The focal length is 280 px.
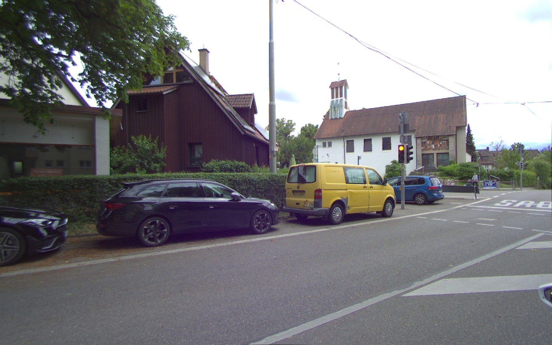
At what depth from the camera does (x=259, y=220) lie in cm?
761

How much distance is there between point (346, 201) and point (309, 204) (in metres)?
1.36

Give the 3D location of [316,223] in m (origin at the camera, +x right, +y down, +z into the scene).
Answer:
(1.20, 1.48, 8.92)

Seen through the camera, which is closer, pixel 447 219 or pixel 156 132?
pixel 447 219

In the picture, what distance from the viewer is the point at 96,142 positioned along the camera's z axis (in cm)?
1202

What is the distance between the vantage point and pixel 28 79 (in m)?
7.76

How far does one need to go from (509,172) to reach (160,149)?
4721 centimetres

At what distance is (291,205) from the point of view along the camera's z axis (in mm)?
9581

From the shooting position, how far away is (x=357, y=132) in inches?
2021

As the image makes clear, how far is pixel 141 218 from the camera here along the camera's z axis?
606cm

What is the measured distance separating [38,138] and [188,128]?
271 inches

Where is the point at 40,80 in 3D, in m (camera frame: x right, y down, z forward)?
(-6.57, -2.51, 7.84)

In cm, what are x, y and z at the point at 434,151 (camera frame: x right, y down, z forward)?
(2445, -351, 4426)

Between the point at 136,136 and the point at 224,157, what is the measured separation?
194 inches

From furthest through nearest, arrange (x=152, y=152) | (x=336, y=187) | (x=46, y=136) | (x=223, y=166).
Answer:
(x=223, y=166) → (x=152, y=152) → (x=46, y=136) → (x=336, y=187)

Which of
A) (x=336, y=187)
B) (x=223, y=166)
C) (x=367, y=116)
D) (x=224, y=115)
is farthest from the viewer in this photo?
(x=367, y=116)

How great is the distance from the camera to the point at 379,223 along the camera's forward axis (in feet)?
29.2

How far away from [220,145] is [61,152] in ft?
28.4

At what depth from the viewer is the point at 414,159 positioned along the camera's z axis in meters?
47.2

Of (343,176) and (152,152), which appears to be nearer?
(343,176)

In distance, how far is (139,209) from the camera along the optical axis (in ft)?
19.6

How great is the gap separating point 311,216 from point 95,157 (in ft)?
30.9
